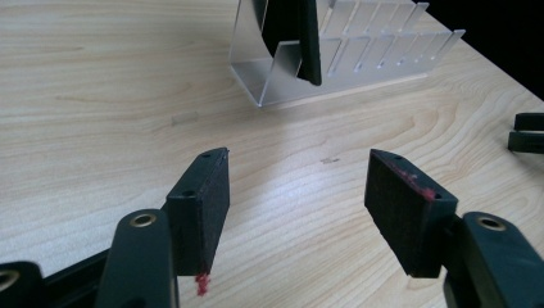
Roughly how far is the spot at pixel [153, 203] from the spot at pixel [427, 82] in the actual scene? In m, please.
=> about 0.382 m
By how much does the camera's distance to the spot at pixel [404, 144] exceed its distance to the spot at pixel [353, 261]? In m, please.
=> about 0.095 m
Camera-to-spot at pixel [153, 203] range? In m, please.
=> about 0.176 m
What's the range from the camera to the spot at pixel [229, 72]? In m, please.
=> about 0.274 m
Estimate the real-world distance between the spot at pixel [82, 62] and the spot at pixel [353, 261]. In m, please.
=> about 0.263 m
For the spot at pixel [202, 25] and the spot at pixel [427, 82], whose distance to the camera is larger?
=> the spot at pixel [427, 82]
